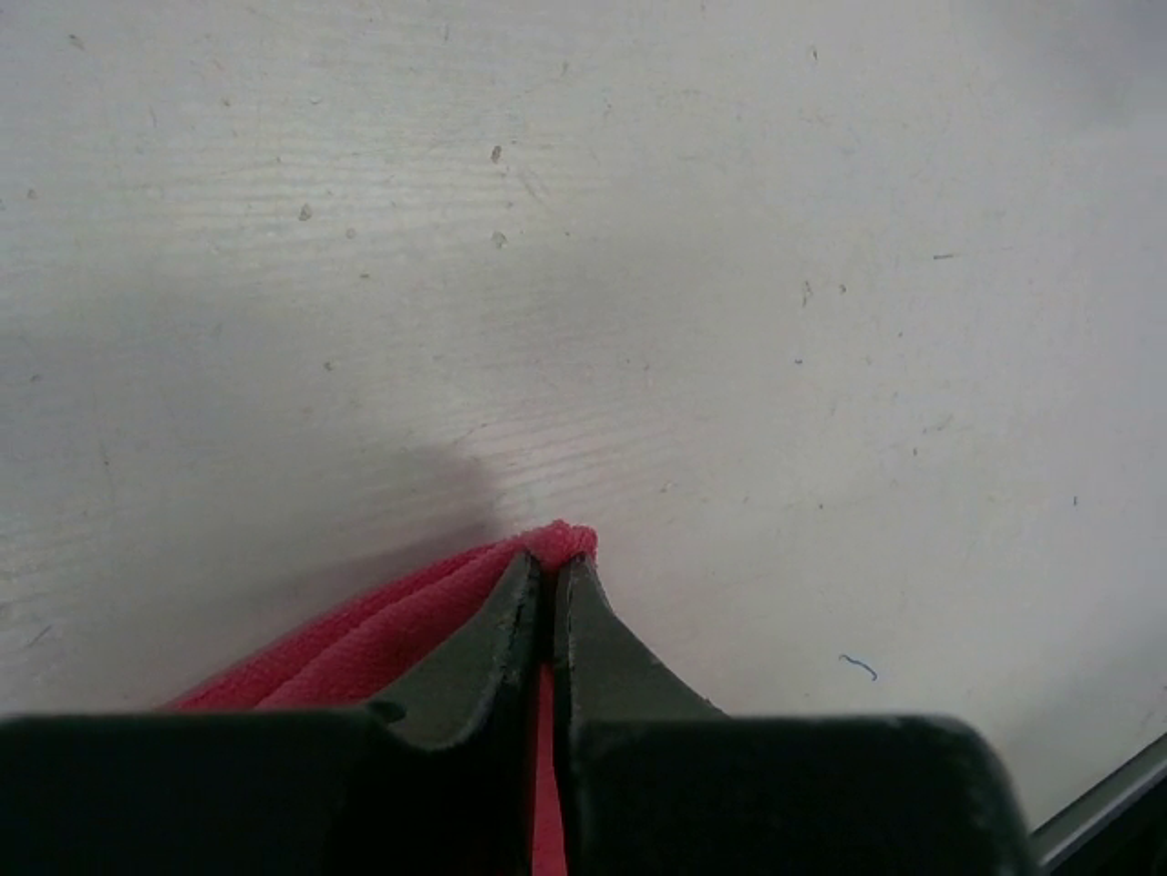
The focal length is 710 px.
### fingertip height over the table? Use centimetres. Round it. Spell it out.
three centimetres

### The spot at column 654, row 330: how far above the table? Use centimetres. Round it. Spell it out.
zero centimetres

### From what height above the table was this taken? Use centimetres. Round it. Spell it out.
sixteen centimetres

